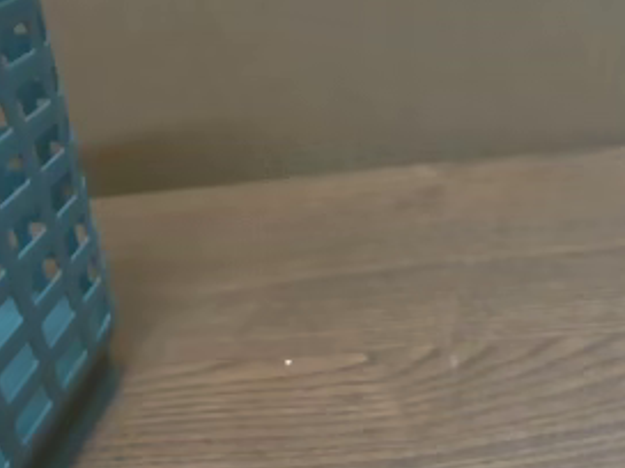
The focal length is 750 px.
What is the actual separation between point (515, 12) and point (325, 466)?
15.20 inches

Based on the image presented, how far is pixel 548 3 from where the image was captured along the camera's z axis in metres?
0.553

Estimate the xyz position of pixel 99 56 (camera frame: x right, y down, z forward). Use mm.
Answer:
(-174, -149, 670)

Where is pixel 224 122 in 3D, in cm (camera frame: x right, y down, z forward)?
(-7.3, -9.6, 67.1)

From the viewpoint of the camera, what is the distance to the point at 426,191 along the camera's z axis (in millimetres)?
575

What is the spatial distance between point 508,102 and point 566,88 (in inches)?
1.87

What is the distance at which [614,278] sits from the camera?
0.416 meters

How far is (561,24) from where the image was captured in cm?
55.7

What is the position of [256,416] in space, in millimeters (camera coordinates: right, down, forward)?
(-27, 92, 383)

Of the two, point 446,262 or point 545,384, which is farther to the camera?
point 446,262

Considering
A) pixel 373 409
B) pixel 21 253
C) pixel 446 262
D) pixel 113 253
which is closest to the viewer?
pixel 21 253

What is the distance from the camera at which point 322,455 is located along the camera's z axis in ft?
1.140

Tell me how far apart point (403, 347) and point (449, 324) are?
31mm

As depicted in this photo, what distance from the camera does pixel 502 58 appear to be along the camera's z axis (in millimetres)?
582

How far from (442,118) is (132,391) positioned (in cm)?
33.5

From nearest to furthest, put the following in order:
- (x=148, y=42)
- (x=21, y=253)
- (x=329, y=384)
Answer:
(x=21, y=253), (x=329, y=384), (x=148, y=42)

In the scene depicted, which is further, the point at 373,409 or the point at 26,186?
the point at 373,409

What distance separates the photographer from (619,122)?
58.1 cm

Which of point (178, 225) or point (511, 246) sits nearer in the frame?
point (511, 246)

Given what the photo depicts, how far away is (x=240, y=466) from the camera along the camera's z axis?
1.159 feet

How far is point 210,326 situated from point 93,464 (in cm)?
11.3

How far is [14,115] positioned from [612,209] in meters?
0.361

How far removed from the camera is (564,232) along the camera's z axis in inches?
18.66
